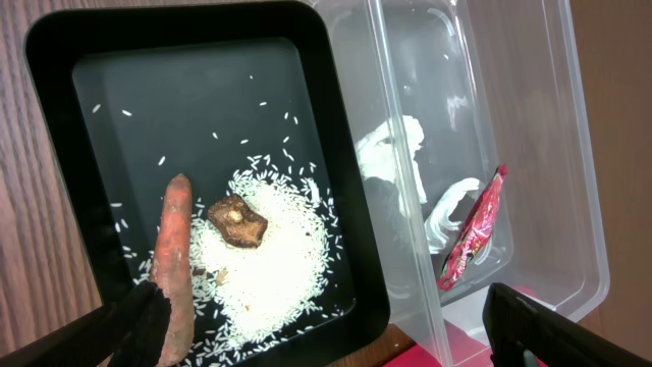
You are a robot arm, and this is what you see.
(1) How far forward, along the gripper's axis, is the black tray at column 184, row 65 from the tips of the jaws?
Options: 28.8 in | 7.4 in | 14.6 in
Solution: 7.4 in
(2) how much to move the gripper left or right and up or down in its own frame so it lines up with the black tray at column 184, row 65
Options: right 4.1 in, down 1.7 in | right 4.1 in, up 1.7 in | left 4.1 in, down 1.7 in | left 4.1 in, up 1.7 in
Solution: left 4.1 in, up 1.7 in
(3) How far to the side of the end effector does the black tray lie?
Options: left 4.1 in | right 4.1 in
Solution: left 4.1 in
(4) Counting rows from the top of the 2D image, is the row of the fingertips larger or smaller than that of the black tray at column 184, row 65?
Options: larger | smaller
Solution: larger
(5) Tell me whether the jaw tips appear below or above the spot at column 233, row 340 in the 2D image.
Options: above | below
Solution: above
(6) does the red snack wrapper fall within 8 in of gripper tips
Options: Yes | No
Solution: No
